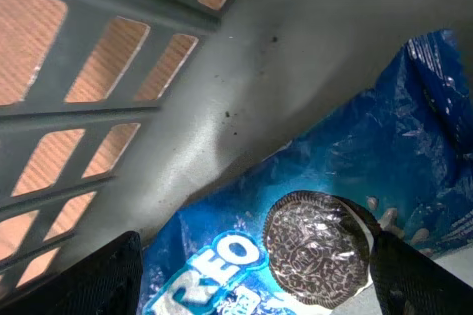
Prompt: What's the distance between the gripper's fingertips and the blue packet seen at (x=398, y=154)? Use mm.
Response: The blue packet seen at (x=398, y=154) is 50 mm away.

